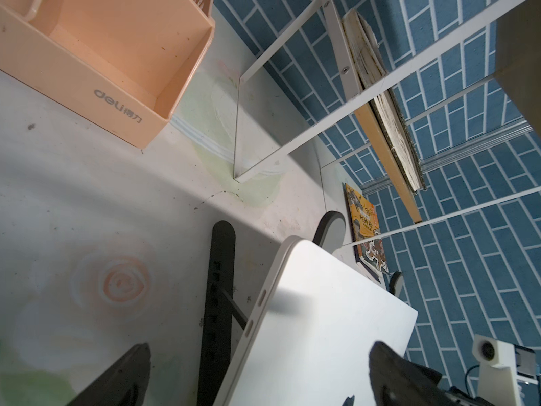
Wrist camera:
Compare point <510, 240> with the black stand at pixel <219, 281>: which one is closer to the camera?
the black stand at pixel <219, 281>

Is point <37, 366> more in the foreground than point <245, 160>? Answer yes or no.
yes

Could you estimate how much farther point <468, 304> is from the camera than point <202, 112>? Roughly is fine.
roughly 36 centimeters

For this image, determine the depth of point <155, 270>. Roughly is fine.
roughly 17 centimeters

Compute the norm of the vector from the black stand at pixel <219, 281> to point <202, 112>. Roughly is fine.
roughly 18 centimeters

